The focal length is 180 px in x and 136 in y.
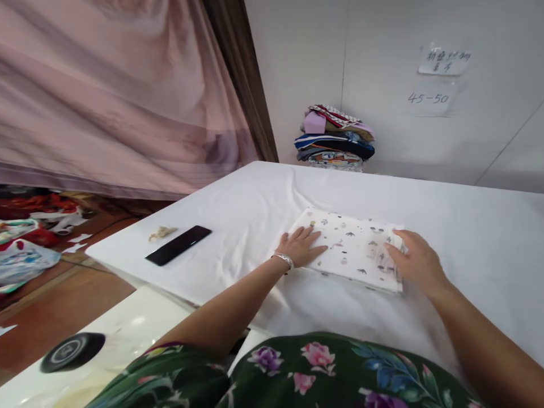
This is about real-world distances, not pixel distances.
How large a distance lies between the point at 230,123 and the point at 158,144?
0.62 metres

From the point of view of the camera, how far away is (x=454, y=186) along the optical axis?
54.9 cm

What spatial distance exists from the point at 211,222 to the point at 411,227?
0.62 m

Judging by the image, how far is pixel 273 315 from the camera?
1.165ft

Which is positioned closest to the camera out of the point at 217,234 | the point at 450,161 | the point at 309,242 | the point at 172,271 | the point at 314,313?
the point at 314,313

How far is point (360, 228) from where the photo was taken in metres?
0.45

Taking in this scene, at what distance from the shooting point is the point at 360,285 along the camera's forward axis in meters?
0.34

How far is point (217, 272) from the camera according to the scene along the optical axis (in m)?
0.47

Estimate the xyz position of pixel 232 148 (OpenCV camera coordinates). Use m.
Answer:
(-0.293, -0.600, 1.572)

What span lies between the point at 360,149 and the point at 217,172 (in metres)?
1.11

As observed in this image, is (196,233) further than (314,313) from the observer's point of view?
Yes

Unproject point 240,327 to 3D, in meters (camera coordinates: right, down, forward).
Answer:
(-0.047, 0.266, 0.307)

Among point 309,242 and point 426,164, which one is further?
point 426,164

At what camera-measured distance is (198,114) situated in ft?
4.28

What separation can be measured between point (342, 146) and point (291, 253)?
32.65 inches

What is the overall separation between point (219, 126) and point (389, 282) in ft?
5.29

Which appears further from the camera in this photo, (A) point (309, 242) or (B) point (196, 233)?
(B) point (196, 233)

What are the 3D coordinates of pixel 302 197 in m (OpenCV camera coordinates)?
(0.123, -0.033, 0.676)

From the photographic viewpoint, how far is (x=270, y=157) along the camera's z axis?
191.1cm

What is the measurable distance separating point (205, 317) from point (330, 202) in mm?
487

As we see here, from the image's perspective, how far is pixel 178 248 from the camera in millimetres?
579

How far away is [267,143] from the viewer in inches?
67.82

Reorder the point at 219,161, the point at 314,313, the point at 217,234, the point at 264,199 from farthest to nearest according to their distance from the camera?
the point at 219,161
the point at 264,199
the point at 217,234
the point at 314,313
